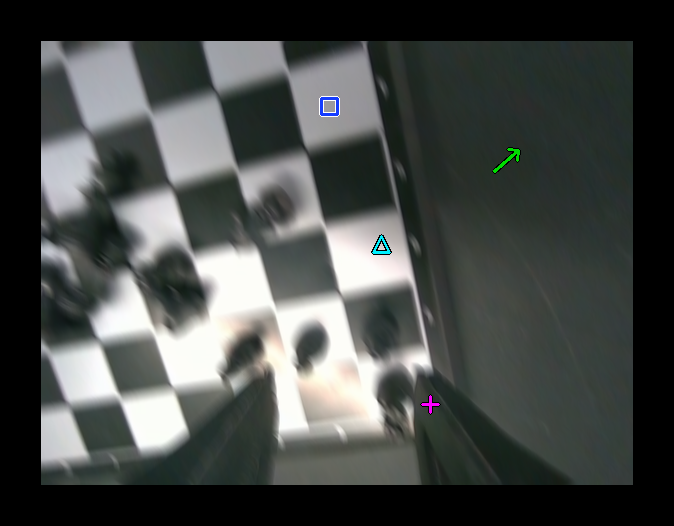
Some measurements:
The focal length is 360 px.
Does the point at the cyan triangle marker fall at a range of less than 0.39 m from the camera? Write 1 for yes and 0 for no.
1

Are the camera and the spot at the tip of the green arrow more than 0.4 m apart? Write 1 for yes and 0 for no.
0

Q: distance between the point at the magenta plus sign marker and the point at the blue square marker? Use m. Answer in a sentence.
The distance is about 0.120 m.

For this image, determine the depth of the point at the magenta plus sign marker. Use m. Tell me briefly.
About 0.077 m.

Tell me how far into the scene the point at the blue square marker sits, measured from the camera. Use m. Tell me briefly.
0.147 m, roughly.

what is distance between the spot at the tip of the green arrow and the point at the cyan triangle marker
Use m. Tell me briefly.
Somewhere around 0.072 m.

